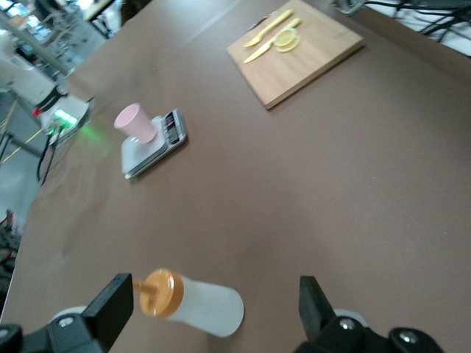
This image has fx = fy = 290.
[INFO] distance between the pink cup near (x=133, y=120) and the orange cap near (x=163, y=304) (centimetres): 49.2
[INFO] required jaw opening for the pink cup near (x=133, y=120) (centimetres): 6.8
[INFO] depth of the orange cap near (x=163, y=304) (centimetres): 31.6
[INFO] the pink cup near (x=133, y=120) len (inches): 4.0
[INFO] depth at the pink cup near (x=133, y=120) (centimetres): 68.5
